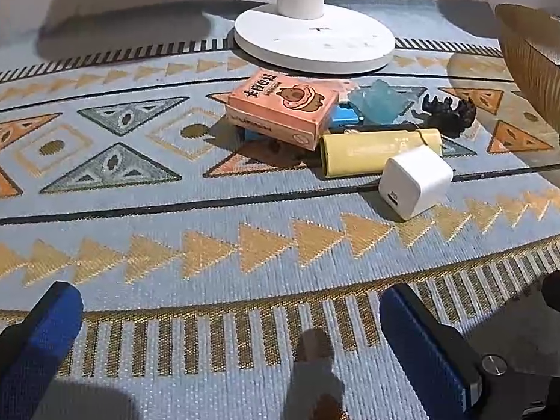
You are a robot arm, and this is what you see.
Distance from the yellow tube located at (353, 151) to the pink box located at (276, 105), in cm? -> 5.0
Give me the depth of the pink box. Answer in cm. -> 20.1
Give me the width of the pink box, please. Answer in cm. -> 5.7
